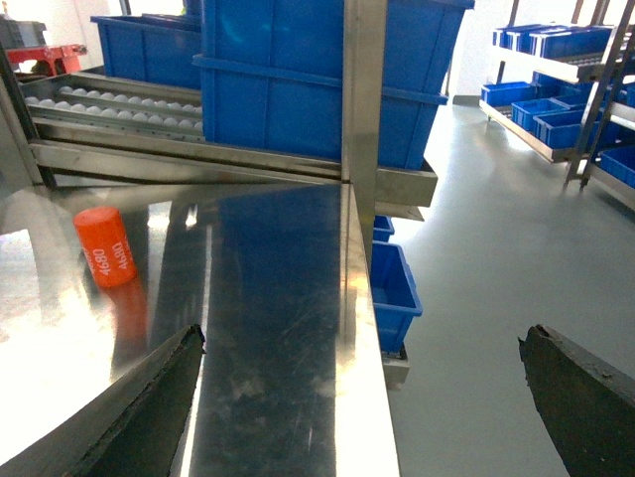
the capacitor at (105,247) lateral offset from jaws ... 10.2 inches to the left
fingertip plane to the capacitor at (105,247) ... 11.7 inches
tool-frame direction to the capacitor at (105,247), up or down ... down
